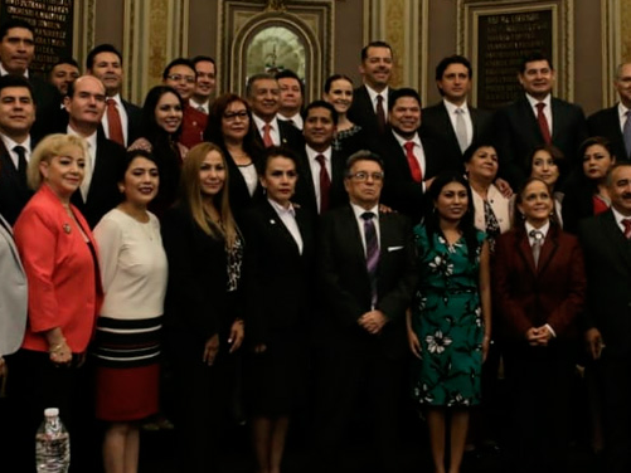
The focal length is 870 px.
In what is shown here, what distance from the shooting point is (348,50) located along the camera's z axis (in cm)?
963

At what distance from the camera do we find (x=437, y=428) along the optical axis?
3979mm

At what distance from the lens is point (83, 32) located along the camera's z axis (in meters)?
8.90

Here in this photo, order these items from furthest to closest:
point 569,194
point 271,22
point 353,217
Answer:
point 271,22 > point 569,194 > point 353,217

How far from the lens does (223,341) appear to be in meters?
3.70

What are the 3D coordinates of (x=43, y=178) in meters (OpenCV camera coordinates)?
(-1.05, -0.23, 3.31)

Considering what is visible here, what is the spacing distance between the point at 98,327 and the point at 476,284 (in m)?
1.72

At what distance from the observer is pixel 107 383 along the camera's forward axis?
3379mm

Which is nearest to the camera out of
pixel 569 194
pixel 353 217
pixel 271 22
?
pixel 353 217

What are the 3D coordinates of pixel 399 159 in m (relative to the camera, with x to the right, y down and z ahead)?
(0.43, -0.40, 4.51)

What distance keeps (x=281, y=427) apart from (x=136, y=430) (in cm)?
66

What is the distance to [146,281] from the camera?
344cm

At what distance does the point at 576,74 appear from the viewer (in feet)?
29.5

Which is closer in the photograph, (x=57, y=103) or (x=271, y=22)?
(x=57, y=103)

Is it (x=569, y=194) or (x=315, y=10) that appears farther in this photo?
(x=315, y=10)

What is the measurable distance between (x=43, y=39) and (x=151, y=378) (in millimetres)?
6181

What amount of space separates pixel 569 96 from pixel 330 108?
5245mm

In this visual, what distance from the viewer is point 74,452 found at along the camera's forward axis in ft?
11.9

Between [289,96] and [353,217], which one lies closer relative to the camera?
[353,217]

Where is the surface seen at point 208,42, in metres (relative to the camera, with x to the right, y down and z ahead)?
(-1.16, -2.11, 9.38)

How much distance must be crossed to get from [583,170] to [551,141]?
50 centimetres

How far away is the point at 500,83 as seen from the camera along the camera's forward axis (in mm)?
9272

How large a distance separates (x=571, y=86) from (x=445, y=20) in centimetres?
153
